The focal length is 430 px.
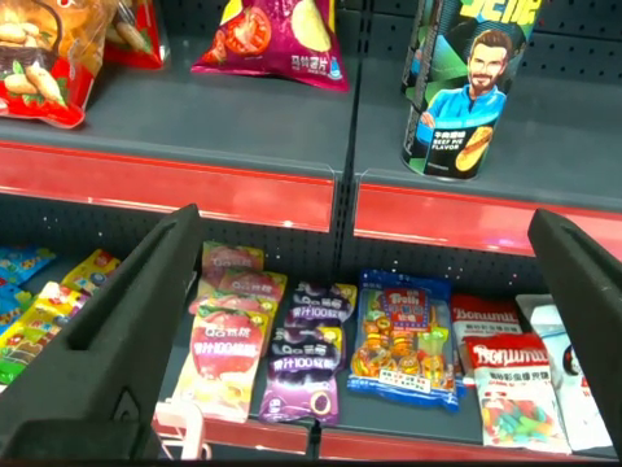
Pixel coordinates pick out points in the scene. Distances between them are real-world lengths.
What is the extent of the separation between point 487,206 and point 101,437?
11.33 inches

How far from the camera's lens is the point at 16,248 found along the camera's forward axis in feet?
2.619

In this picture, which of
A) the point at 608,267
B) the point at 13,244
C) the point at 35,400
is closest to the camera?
the point at 35,400

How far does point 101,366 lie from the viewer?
0.074 meters

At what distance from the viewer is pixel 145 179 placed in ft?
1.068

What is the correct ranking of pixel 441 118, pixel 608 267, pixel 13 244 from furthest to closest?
1. pixel 13 244
2. pixel 441 118
3. pixel 608 267

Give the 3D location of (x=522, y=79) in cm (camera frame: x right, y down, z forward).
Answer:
(26.6, -19.2, 51.3)

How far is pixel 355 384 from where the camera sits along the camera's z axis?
599mm

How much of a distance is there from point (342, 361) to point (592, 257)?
0.574 meters

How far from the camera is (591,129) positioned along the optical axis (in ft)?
1.331

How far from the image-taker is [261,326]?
0.654 metres

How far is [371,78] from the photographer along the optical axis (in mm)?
482

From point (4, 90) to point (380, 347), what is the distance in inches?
21.07

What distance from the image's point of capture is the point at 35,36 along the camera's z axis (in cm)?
35.6

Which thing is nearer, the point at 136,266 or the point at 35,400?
the point at 35,400

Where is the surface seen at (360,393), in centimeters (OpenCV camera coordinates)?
(7.5, 23.3, 60.7)

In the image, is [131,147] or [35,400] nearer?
[35,400]

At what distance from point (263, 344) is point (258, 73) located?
0.388m

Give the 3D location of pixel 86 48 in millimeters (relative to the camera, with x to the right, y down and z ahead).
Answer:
(-195, -162, 385)

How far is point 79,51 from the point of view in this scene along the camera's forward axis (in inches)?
14.91

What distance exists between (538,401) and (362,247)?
0.355m

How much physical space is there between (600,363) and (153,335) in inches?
3.85

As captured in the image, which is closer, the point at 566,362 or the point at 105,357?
the point at 105,357
